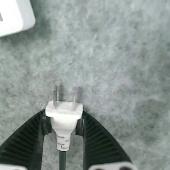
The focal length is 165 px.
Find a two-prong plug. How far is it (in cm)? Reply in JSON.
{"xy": [63, 110], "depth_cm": 10.9}
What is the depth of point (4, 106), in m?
0.119
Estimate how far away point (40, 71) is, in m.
0.106
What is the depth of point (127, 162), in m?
0.077
